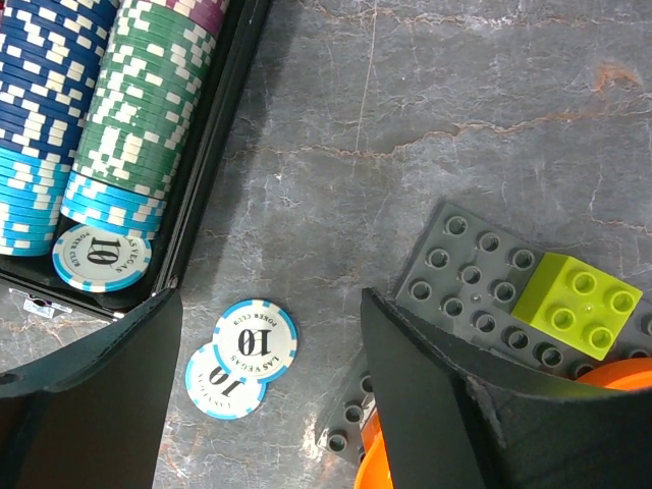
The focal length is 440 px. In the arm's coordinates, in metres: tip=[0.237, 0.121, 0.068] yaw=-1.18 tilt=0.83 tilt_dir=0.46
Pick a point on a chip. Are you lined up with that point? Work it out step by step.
Chip: at (254, 340)
Going straight down, the gripper lands at: (282, 275)
Error right in the picture: about -0.013 m
Error up in the picture: about -0.031 m
Picture right, in the arm's axes = (cos(yaw), sin(yaw)) = (cos(-1.18), sin(-1.18)) = (0.381, -0.925)
Picture up, in the arm's axes = (-sin(yaw), cos(yaw)) = (0.925, 0.381)
Move = error right * picture right + error up * picture up = -0.013 * (0.381, -0.925) + (-0.031) * (0.925, 0.381) = (-0.034, 0.000) m
Goal = tip + move = (0.237, 0.121) + (-0.034, 0.000) = (0.203, 0.121) m
Distance to move = sqrt((-0.034)^2 + 0.000^2) = 0.034 m
Lined up (within 0.02 m)? 0.034 >= 0.02, so no
